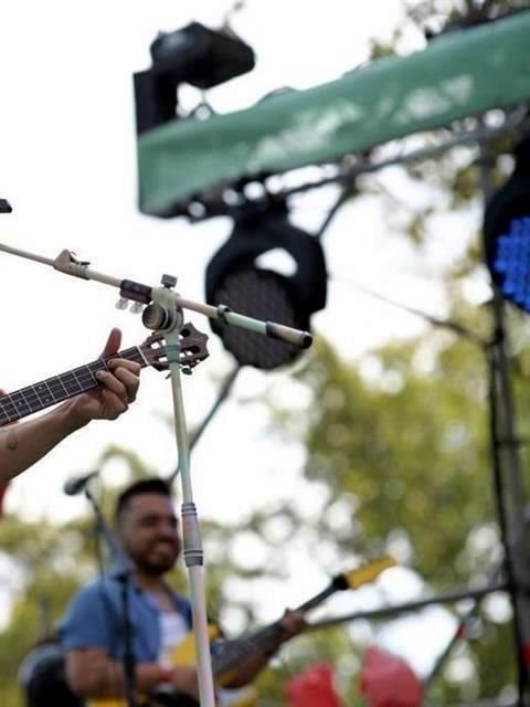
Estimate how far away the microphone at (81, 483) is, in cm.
1139.8
